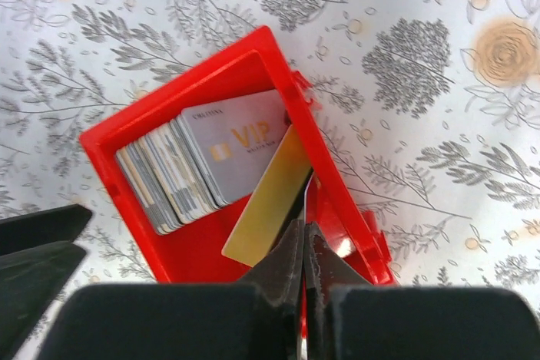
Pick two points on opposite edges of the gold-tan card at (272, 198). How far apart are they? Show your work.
Physical size ≈ 2.1 cm
Edges: (256, 189), (290, 208)
Apparent size = sqrt((290 - 256)^2 + (208 - 189)^2) = 39 px
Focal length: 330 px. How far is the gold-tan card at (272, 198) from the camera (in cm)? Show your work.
Distance from the camera = focal length * physical size / apparent size = 330 * 2.1 / 39 = 17.8 cm
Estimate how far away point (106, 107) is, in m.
0.256
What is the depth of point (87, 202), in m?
0.273
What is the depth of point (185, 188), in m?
0.178
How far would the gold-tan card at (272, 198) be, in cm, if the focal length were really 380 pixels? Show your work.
Distance from the camera = focal length * physical size / apparent size = 380 * 2.1 / 39 = 20.5 cm
